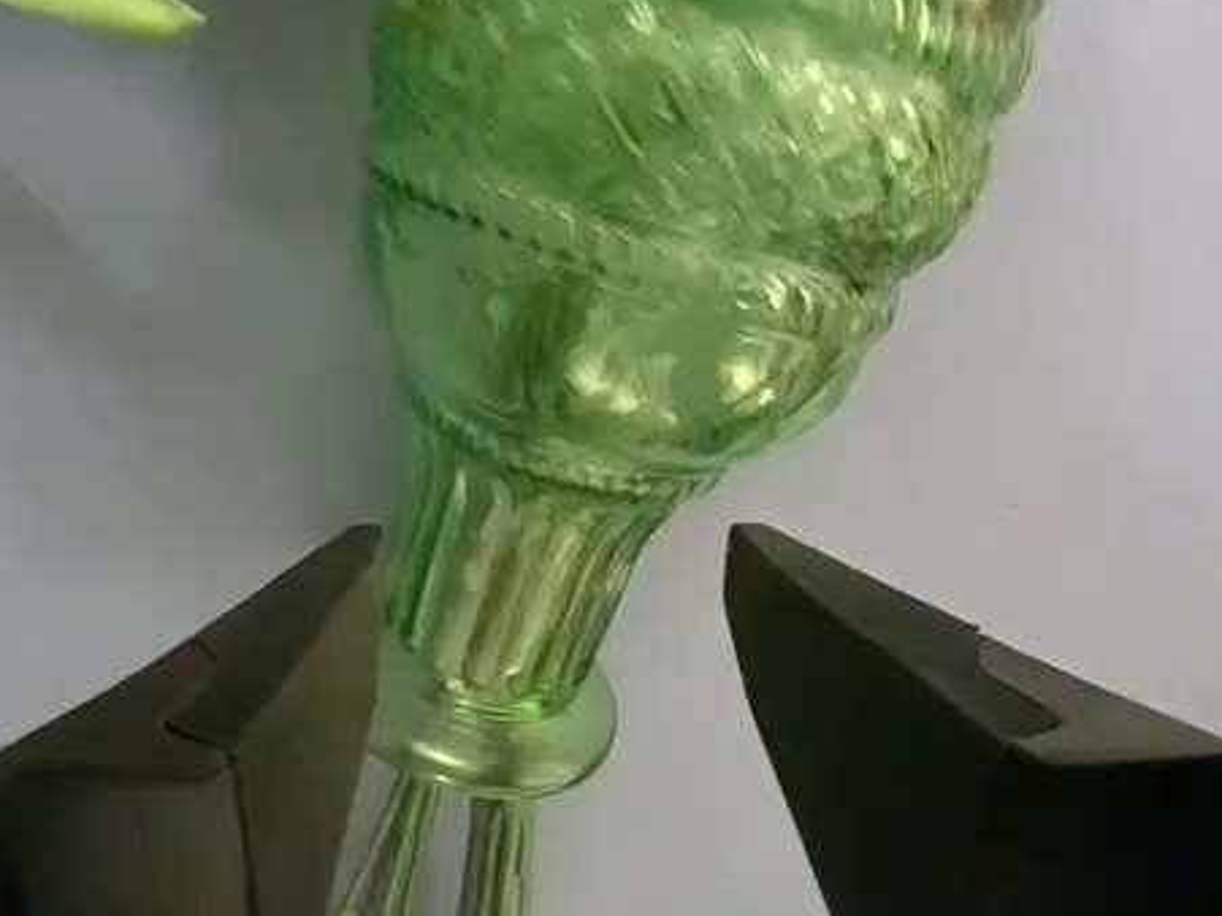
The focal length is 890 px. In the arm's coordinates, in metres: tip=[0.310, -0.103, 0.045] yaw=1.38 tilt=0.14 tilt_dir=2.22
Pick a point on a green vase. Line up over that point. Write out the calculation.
Green vase: at (689, 115)
Where the gripper would land: (579, 571)
Gap right in the picture ≈ 0.008 m
Gap up in the picture ≈ 0.053 m
Picture right, in the arm's axes = (cos(yaw), sin(yaw)) = (cos(1.38), sin(1.38)) = (0.190, 0.982)
Picture up, in the arm's axes = (-sin(yaw), cos(yaw)) = (-0.982, 0.190)
Move = gap right × picture right + gap up × picture up = 0.008 × (0.190, 0.982) + 0.053 × (-0.982, 0.190) = (-0.051, 0.018) m
New position = tip + move = (0.310, -0.103) + (-0.051, 0.018) = (0.259, -0.085) m
Distance to move = √((-0.051)² + 0.018²) = 0.054 m
Already lined up (within 0.02 m)? 0.054 ≥ 0.02, so no
